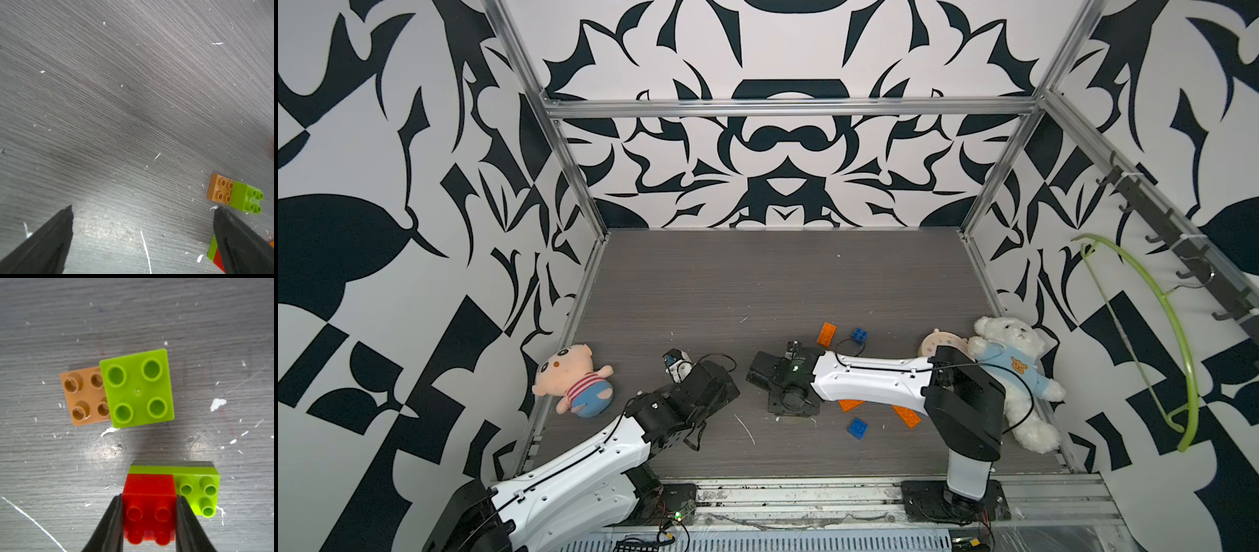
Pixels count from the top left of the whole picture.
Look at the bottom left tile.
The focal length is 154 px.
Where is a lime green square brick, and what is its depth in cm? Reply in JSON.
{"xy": [137, 388], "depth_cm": 6.9}
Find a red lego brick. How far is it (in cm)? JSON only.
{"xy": [149, 491], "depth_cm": 8.7}
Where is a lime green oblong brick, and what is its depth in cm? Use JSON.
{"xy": [198, 486], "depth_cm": 10.2}
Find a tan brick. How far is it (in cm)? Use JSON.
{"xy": [83, 396], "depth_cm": 9.1}
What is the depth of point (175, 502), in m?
0.086
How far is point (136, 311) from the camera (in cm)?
8.8
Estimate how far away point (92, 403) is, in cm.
9.2
